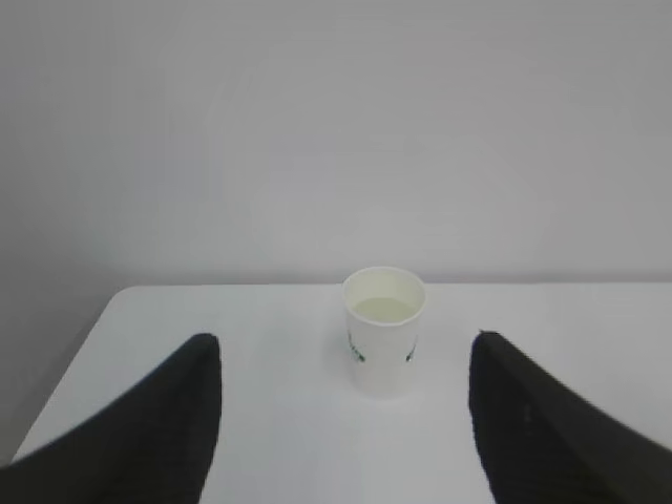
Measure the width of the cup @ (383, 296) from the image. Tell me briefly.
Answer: 66mm wide.
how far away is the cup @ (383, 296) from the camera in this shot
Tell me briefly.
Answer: 522mm from the camera.
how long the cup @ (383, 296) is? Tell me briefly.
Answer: Approximately 126mm.
